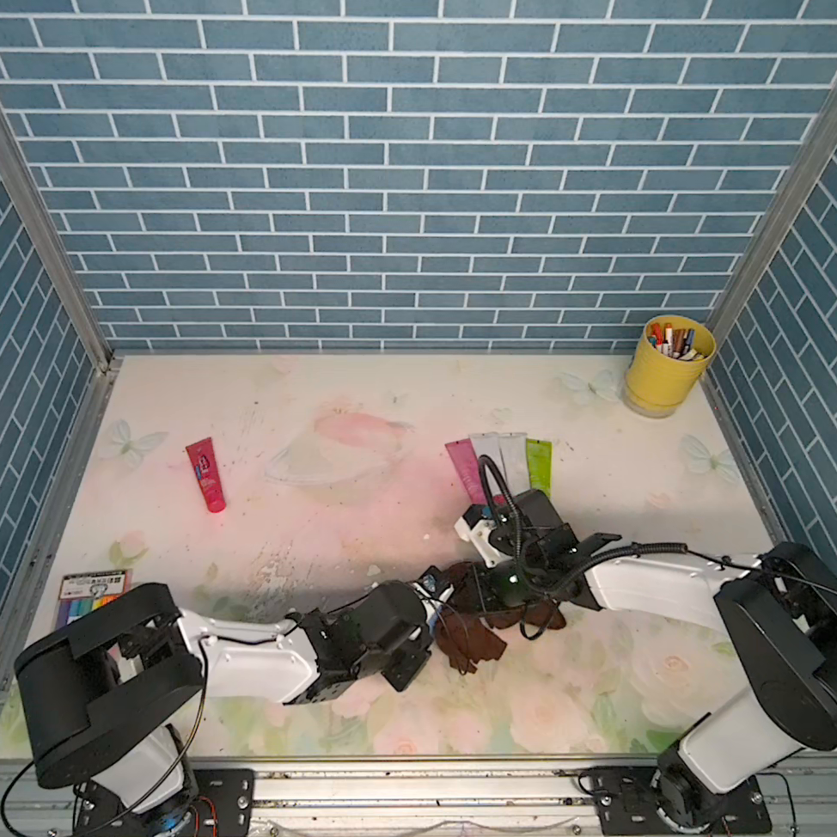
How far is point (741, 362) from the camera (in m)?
1.176
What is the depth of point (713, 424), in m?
1.145
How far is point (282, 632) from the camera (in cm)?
61.0
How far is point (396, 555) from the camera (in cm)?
97.0
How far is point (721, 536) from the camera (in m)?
0.992
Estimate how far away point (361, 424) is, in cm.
112.8
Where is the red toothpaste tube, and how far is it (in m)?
(203, 456), 1.058 m
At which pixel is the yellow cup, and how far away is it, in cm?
(671, 353), 109.6 cm
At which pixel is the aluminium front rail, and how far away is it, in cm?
(490, 804), 76.8 cm
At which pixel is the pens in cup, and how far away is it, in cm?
(679, 343), 109.4 cm
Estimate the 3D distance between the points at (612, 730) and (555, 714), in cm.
7.2
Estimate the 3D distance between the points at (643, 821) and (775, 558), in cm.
43.0
